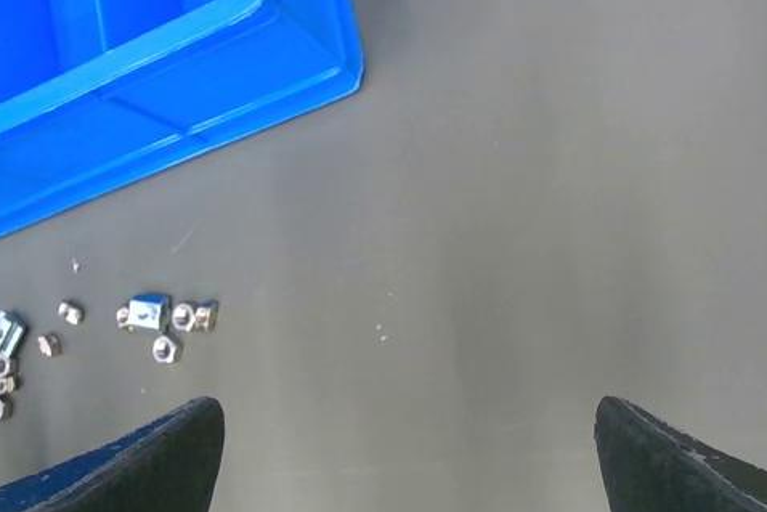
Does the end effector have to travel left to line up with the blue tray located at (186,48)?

Yes

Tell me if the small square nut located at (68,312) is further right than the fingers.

No

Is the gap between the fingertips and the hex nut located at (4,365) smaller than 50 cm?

Yes

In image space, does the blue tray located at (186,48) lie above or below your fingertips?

Above

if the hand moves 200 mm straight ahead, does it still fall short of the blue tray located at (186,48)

No

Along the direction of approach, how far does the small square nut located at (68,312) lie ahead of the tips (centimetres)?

13.8

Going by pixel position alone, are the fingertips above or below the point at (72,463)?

Above

